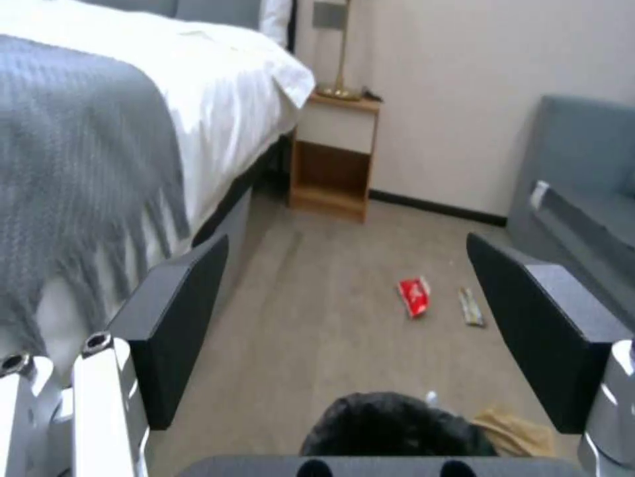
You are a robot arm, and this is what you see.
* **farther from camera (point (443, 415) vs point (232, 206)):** Point (232, 206).
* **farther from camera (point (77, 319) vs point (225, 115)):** Point (225, 115).
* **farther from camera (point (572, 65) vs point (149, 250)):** Point (572, 65).
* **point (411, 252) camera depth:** 150.6 cm.
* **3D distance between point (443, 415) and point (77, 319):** 48.8 cm.
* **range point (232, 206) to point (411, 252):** 83.6 cm.
